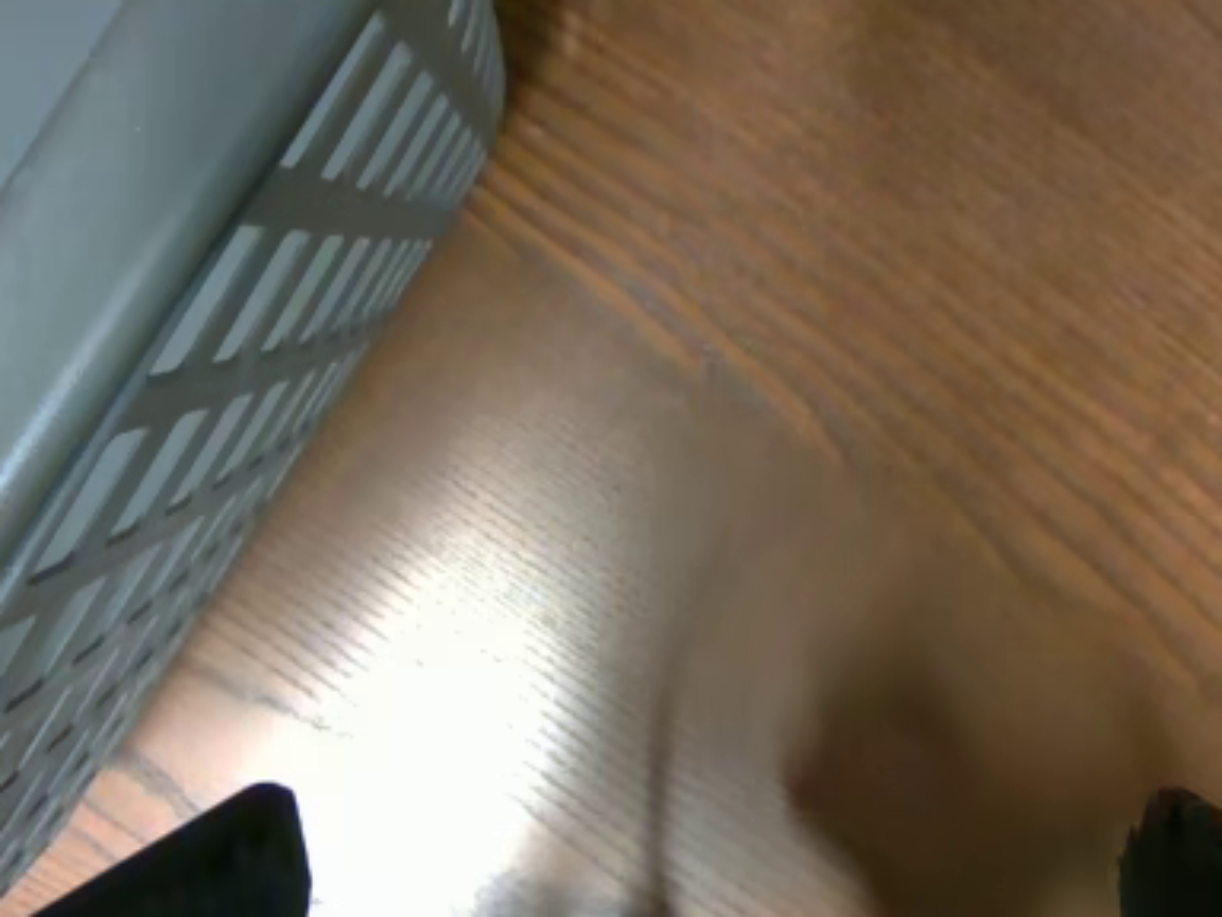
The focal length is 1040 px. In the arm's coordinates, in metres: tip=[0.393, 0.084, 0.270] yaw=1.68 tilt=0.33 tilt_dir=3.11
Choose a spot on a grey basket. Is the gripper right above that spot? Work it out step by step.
Grey basket: at (68, 319)
Going straight down, the gripper lands at: (667, 468)
Offset right in the image ≈ -0.067 m
Offset up in the image ≈ 0.048 m
Image right, in the arm's axes = (cos(yaw), sin(yaw)) = (cos(1.68), sin(1.68)) = (-0.109, 0.994)
Image up, in the arm's axes = (-sin(yaw), cos(yaw)) = (-0.994, -0.109)
Move = offset right × image right + offset up × image up = -0.067 × (-0.109, 0.994) + 0.048 × (-0.994, -0.109) = (-0.040, -0.072) m
Target = tip + move = (0.393, 0.084) + (-0.040, -0.072) = (0.353, 0.012) m
Length of the move = √((-0.040)² + (-0.072)²) = 0.082 m
Lined up (within 0.02 m)? 0.082 ≥ 0.02, so no
